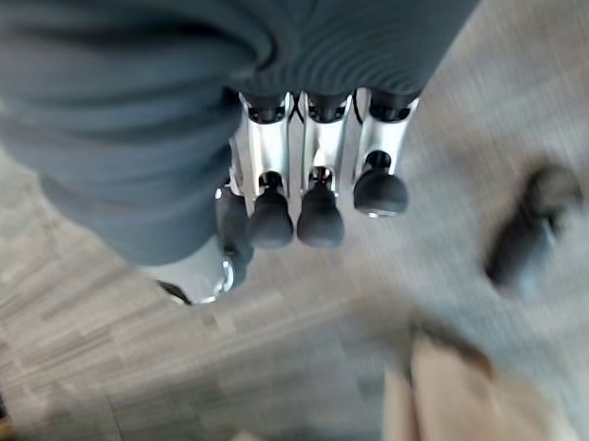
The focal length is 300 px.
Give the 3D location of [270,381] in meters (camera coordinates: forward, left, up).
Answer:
(0.665, 0.054, -0.366)

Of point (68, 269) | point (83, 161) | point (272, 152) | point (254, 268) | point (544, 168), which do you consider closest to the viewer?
point (83, 161)

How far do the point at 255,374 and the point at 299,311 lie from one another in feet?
0.680

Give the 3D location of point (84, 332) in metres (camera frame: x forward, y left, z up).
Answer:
(0.928, 0.676, -0.360)

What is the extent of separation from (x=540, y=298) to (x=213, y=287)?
0.523 meters

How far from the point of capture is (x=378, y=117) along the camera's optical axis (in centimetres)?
11.4

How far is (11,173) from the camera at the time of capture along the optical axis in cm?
101.4

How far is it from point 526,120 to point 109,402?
4.128 ft

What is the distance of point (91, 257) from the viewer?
878 mm

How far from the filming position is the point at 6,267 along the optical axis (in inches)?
43.25

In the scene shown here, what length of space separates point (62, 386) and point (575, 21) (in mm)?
1600

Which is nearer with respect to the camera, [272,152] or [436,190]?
[272,152]

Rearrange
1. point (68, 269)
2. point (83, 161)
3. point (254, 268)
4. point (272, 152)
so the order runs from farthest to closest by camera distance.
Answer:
point (68, 269), point (254, 268), point (272, 152), point (83, 161)

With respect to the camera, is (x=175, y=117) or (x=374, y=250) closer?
(x=175, y=117)

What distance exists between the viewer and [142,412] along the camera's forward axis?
85.3 cm

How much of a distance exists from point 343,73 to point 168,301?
814 millimetres

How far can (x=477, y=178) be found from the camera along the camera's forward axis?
48.4 centimetres

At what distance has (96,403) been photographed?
940 mm

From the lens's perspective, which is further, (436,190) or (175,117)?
(436,190)

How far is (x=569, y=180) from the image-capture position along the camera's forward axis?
441 millimetres

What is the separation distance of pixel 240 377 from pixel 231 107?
752 millimetres

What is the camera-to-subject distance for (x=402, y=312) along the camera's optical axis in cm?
53.7

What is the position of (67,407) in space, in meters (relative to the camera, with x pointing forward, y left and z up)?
(1.014, 0.815, -0.670)
